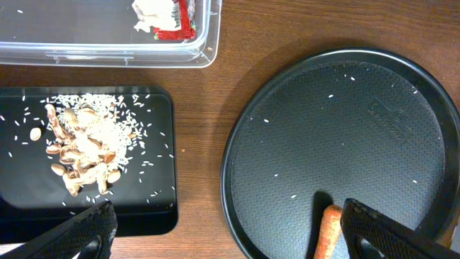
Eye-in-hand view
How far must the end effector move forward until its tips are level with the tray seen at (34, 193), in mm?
168 millimetres
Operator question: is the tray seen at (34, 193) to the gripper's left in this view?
Yes
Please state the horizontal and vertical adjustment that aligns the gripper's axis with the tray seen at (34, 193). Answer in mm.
Left by 262 millimetres, down by 140 millimetres
